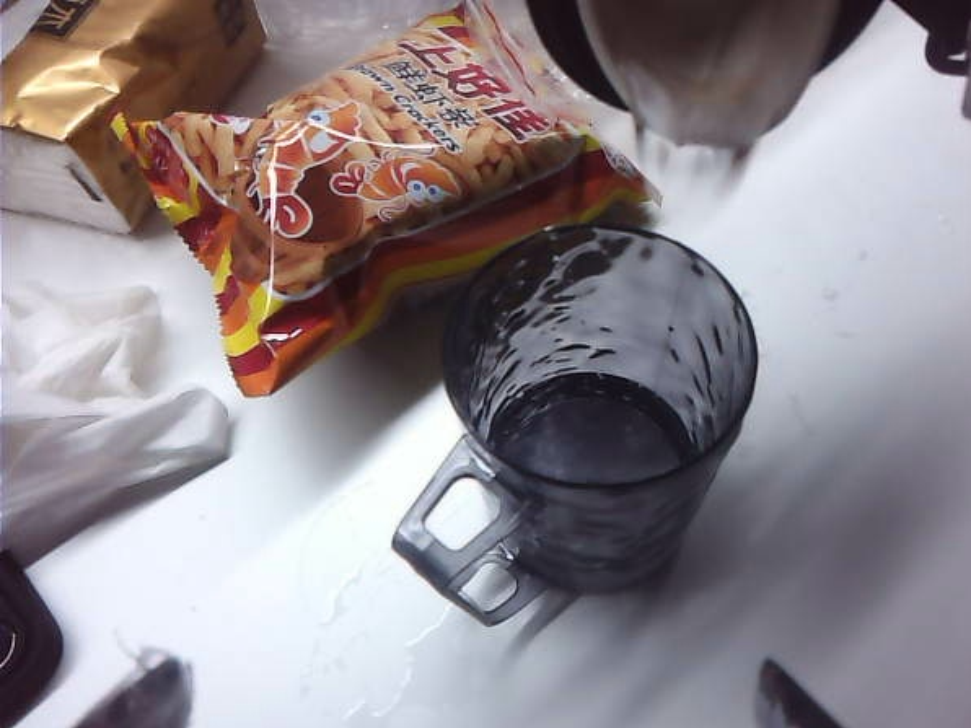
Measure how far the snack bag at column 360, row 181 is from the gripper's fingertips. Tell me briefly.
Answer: That's about 19.5 cm.
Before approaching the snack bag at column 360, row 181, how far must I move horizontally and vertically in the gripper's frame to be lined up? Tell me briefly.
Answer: Move 5.1 cm left and 2.1 cm up.
